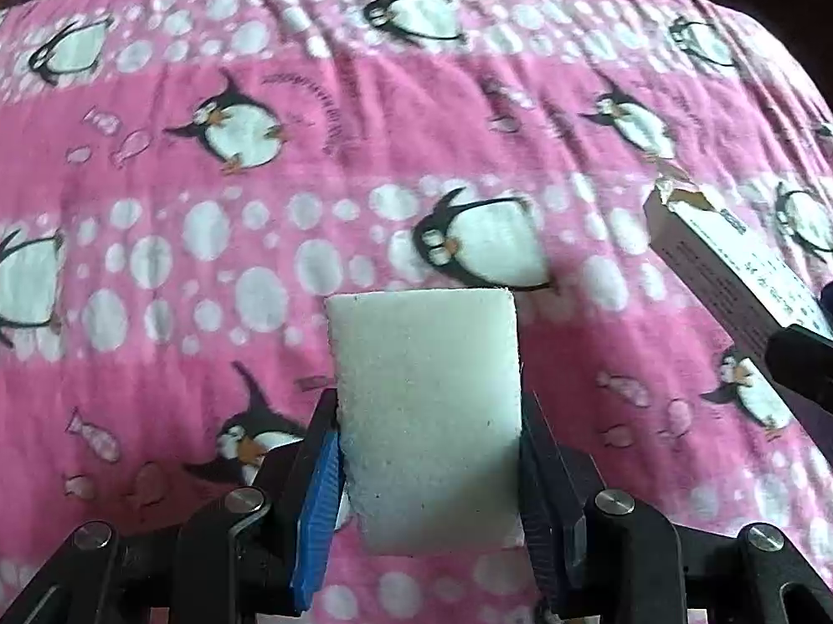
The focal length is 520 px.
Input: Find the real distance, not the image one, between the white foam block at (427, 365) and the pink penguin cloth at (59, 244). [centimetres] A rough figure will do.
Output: 17 cm
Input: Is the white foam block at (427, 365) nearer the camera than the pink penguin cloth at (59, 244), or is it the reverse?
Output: The white foam block
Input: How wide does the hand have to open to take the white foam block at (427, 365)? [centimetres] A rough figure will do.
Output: 4 cm
